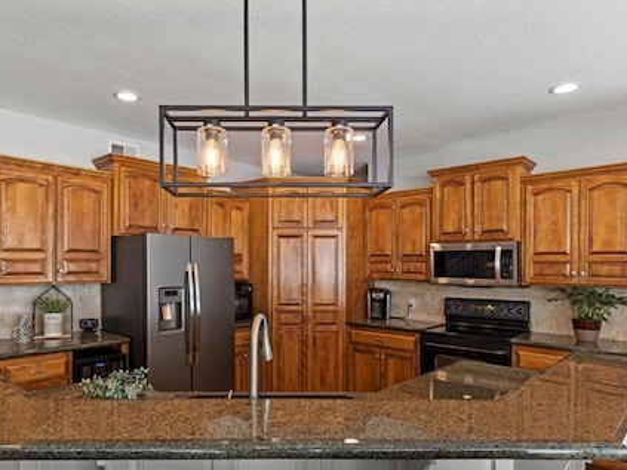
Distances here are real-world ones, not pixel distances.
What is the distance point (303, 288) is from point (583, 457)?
11.7 feet

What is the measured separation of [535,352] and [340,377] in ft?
5.90

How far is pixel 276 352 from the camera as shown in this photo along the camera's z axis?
15.1ft

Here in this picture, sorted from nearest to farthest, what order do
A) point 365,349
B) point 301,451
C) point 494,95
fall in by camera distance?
1. point 301,451
2. point 494,95
3. point 365,349

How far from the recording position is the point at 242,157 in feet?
17.1

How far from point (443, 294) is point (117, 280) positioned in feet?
9.98

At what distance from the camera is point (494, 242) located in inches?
162

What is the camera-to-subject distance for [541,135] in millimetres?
4338

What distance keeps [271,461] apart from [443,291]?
3646mm

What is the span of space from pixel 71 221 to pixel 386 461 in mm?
2975

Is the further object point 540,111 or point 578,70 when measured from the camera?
point 540,111

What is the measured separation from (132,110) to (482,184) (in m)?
2.89

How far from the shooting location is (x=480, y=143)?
15.3 feet

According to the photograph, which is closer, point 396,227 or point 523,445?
point 523,445

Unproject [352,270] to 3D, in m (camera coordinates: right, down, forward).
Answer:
(0.38, 0.37, 4.88)

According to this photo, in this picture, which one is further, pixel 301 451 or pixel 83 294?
pixel 83 294

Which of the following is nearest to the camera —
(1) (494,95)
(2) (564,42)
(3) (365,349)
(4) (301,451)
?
(4) (301,451)

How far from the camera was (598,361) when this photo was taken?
7.39ft

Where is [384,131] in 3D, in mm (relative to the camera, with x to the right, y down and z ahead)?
(588, -869, 4187)

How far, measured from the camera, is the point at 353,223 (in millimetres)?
4939

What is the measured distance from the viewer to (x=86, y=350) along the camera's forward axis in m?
3.22

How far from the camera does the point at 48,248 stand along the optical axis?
3323 mm

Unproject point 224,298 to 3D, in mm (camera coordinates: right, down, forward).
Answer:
(-780, 558, 4075)
